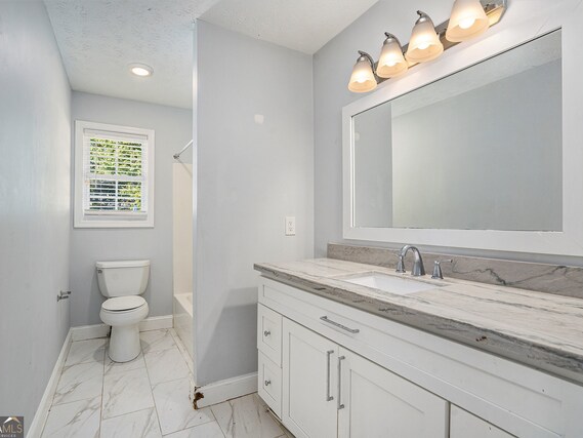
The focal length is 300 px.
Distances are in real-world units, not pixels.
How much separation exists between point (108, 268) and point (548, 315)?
3.08 metres

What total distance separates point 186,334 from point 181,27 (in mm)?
2290

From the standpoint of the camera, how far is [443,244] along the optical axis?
1393 mm

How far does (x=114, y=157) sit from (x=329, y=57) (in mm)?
2285

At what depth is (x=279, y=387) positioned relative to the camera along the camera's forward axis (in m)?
1.53

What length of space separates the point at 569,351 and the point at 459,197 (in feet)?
2.90

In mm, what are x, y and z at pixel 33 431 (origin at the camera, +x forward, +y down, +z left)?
(1433, 1017, 1238)

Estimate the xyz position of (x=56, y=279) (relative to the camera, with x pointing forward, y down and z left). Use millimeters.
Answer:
(2080, 421, 1632)

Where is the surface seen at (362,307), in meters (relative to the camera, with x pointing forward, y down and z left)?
(1.07, 0.31, -0.25)

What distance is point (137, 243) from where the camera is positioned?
3050 millimetres

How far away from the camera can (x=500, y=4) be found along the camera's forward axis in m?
1.16

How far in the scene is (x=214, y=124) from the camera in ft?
6.26

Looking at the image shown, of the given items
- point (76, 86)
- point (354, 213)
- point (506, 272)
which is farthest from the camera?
point (76, 86)

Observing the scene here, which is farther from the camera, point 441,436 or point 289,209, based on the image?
point 289,209

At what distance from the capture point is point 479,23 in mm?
1190

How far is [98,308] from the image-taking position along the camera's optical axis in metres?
2.91

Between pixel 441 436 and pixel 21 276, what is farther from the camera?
pixel 21 276

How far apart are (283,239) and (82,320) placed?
2212 mm

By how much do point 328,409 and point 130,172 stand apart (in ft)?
9.40

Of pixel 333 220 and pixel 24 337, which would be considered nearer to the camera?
pixel 24 337

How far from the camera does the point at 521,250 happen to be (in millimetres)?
1122

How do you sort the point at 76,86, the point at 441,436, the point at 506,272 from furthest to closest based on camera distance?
the point at 76,86, the point at 506,272, the point at 441,436

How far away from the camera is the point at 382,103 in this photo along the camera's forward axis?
5.62 ft
